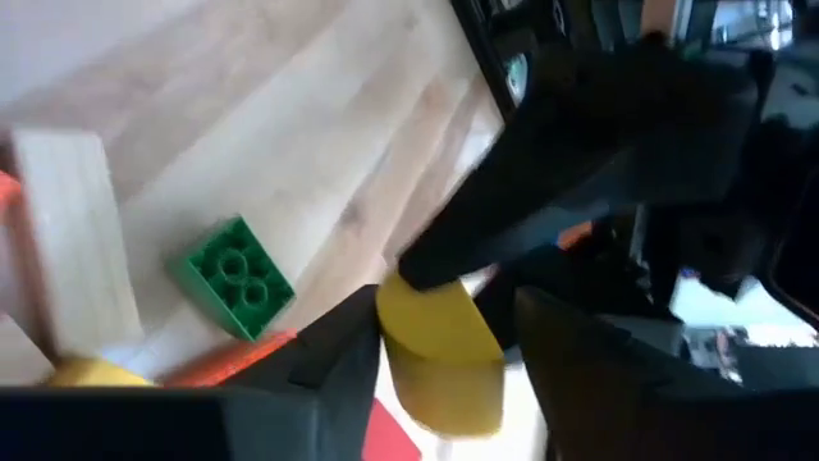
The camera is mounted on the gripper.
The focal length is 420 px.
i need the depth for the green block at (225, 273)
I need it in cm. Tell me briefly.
17.9 cm.
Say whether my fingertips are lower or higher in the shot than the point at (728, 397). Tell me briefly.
In the shot, the fingertips appear higher than the point at (728, 397).
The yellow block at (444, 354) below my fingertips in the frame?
Yes.
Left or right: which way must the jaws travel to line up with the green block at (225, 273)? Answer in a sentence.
It's left for the green block at (225, 273).
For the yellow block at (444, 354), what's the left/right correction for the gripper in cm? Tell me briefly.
Looks like 0.5 cm to the left.
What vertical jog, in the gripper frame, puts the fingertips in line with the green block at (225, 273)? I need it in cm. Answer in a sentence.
Move the gripper 2.3 cm down.
